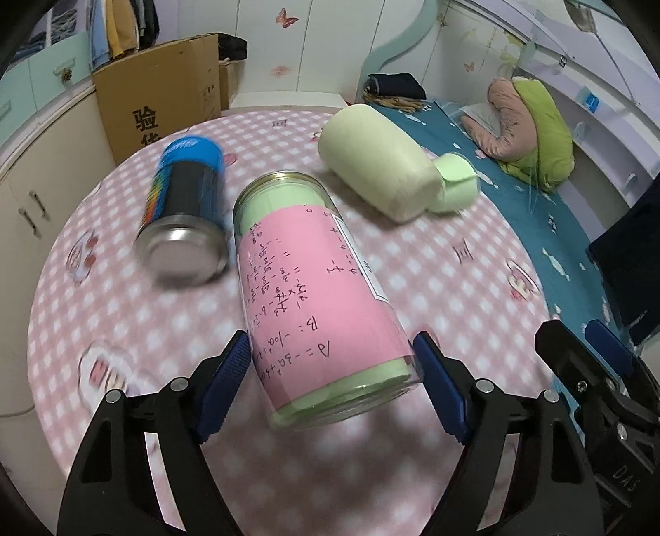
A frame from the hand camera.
Q1. Please determine whether the cardboard box at 160,102 is closer to the camera than the cream jar at 375,168.
a) No b) Yes
A1. a

Q2. Is it the case that point 152,99 lies farther from the camera than the round checked table at 474,255?
a) No b) Yes
A2. b

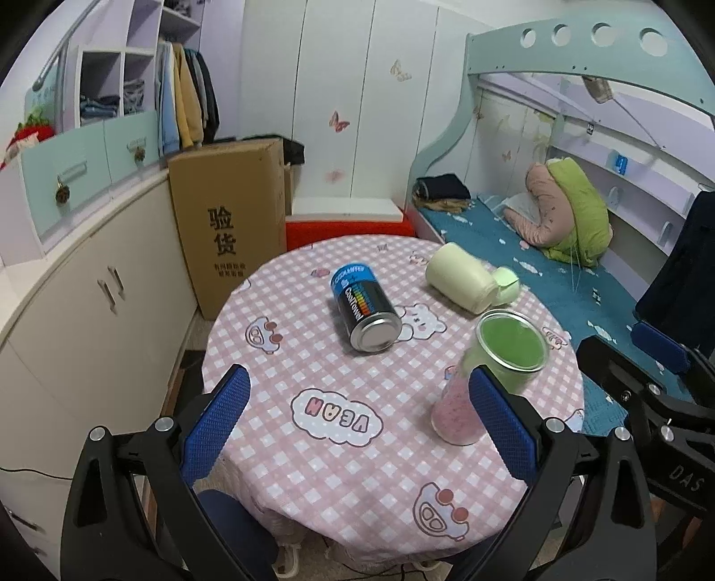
Q3. Please determine whether the green cap at 505,284 is closer to the camera than point 281,83.
a) No b) Yes
A3. b

Q4. Is it the case that the cardboard box at 228,224 lies farther from the camera than point 380,336?
a) Yes b) No
A4. a

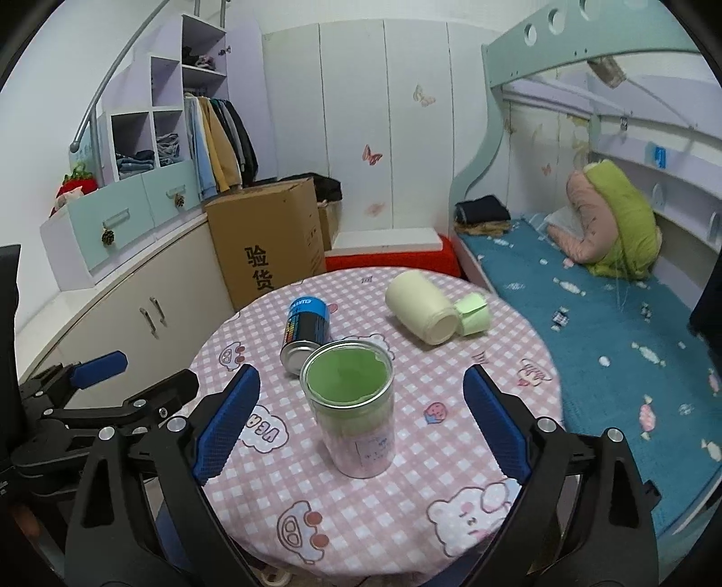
Q5. Please determine whether the round pink checked table at 451,452 is closer to the camera than point 398,283.
a) No b) Yes
A5. b

Q6. Is it the case that point 446,469 lies farther from the camera than point 314,241?
a) No b) Yes
A6. a

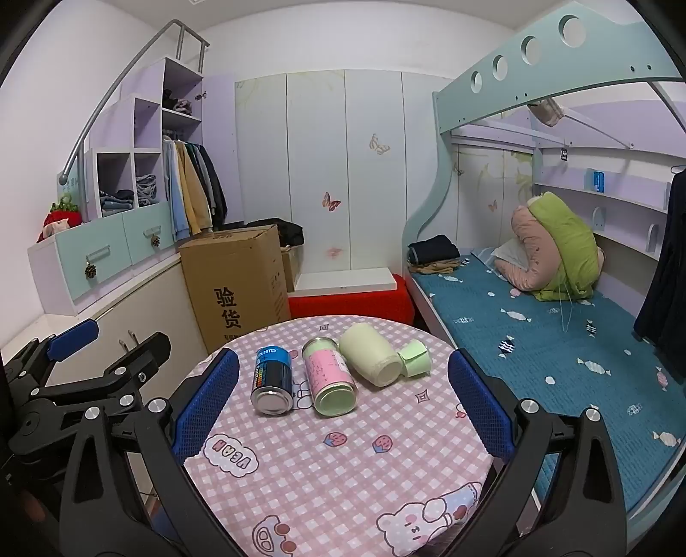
Q7. Please determine whether the small green lid at 415,359 is closer to the camera than the cardboard box at 238,278.
a) Yes b) No
A7. a

Q8. Is it the case that point 269,465 lies farther from the camera than point 353,306?
a) Yes b) No
A8. b

